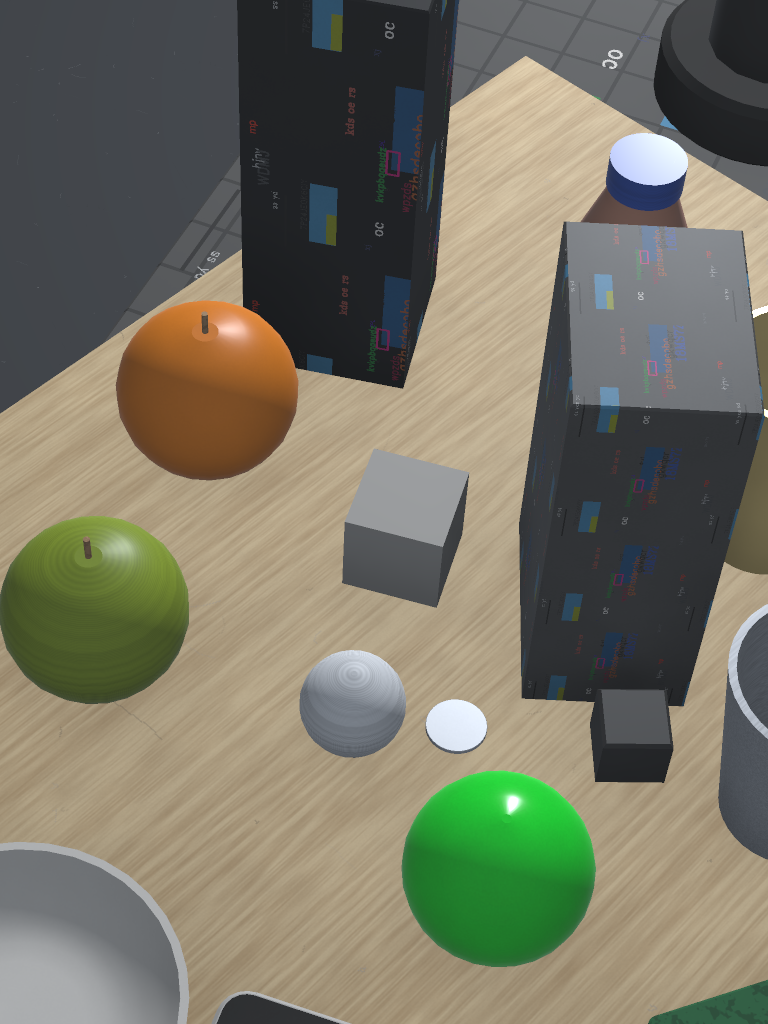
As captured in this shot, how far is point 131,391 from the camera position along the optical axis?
804mm

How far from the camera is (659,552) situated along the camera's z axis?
705mm

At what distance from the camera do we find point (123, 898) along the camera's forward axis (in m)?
0.696

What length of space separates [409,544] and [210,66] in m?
1.507

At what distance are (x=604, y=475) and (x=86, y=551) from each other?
19.1 cm

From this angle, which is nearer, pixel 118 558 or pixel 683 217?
pixel 118 558

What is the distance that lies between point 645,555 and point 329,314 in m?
0.210

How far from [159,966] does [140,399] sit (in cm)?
23.1

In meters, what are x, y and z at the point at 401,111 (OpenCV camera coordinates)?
(0.007, -0.151, 0.760)

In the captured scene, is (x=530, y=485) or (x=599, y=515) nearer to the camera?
(x=599, y=515)

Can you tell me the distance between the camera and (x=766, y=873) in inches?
28.94

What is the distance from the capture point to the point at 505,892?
0.661m

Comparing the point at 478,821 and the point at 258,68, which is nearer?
the point at 478,821

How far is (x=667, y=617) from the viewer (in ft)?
2.409

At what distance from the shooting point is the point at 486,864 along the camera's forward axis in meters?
0.662

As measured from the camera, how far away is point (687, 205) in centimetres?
96.1

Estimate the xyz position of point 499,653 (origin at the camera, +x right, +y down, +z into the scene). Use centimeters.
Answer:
(4.5, 5.6, 79.2)
